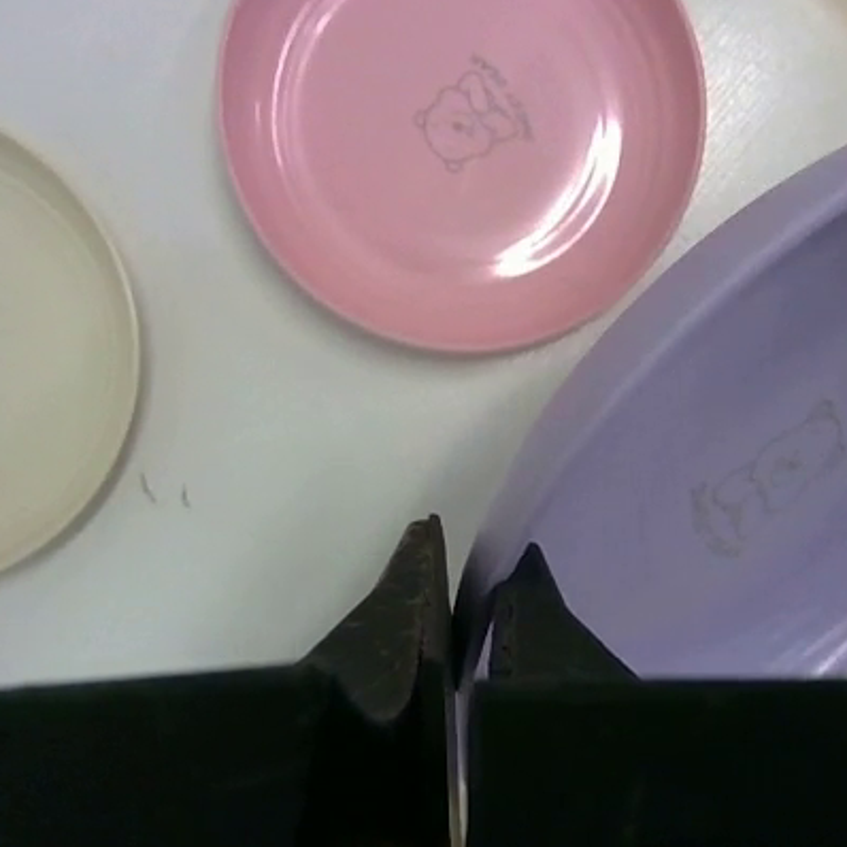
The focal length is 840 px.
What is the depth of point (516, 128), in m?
0.362
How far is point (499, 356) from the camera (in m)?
0.369
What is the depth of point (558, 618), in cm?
10.2
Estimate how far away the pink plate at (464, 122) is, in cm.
35.2
